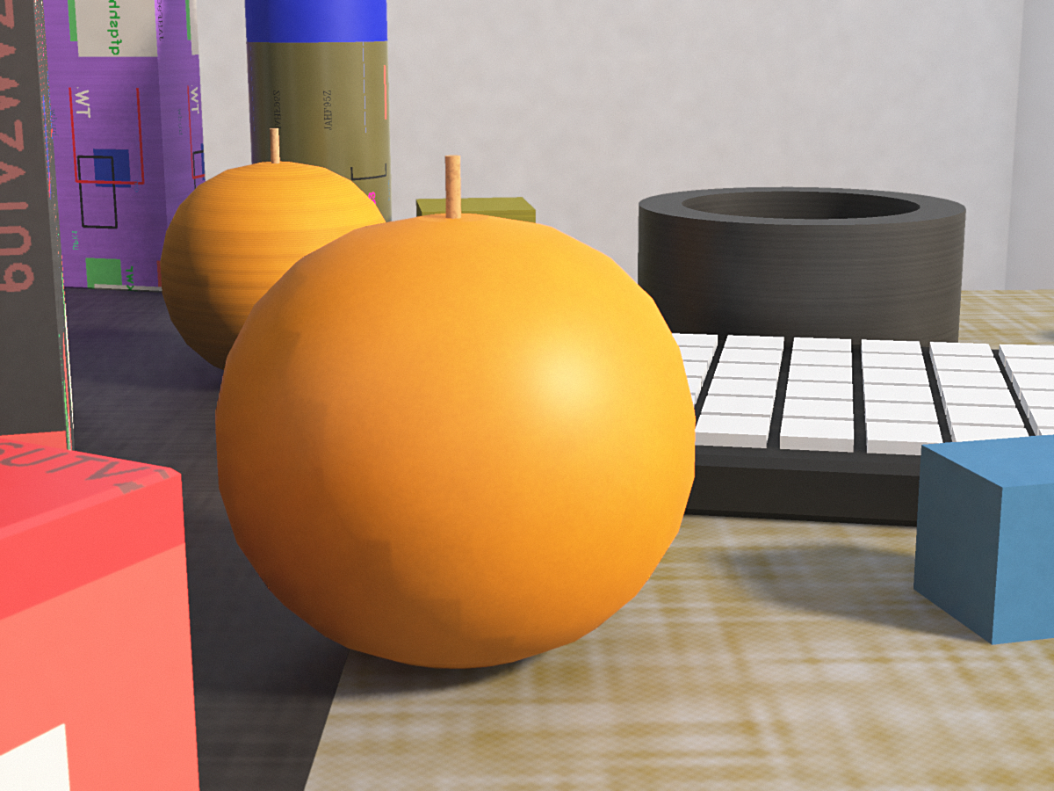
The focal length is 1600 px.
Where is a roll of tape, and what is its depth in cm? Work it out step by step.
Location: (804, 263)
Endpoints: (637, 259), (961, 270)
Size in the image = sqrt((961 - 637)**2 + (270 - 259)**2) = 324 px
Actual size ~ 10.0 cm
Distance from the camera = focal length * actual size / size in the image = 1600 * 10.0 / 324 = 49.4 cm
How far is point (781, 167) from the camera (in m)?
3.699
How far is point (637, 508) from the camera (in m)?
0.247
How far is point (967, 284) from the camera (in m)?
3.958
